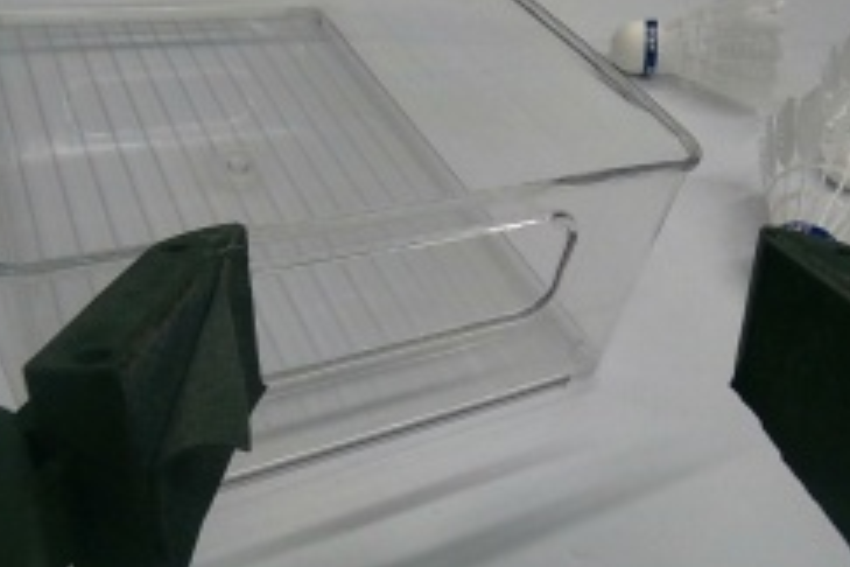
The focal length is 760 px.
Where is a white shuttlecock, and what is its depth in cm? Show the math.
Location: (711, 47)
Opposite edges: (613, 43), (778, 43)
Size in pixels = 778 - 613 = 165 px
Real size: about 7.7 cm
Distance from the camera = focal length * real size / size in pixels = 760 * 7.7 / 165 = 35.5 cm
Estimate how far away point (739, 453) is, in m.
0.222
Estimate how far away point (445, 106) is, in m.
0.288
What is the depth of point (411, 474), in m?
0.195
